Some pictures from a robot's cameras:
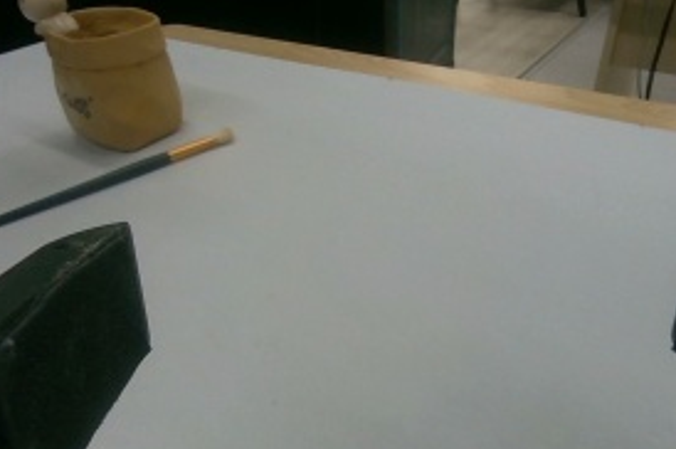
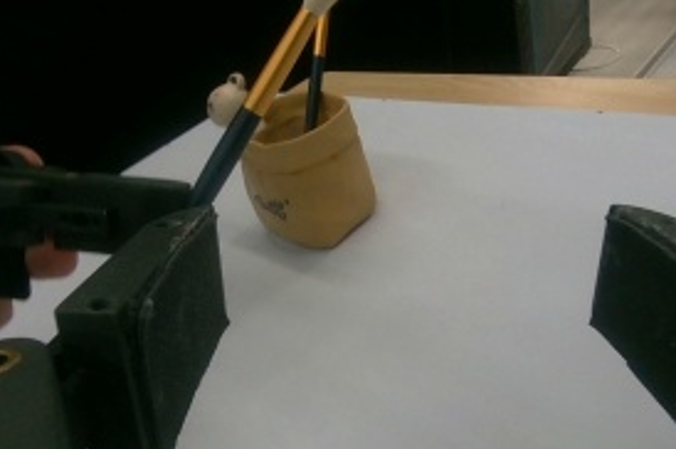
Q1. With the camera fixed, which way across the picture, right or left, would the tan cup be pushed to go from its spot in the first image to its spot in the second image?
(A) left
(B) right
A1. (B) right

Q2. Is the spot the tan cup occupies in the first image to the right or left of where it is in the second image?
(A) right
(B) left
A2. (B) left

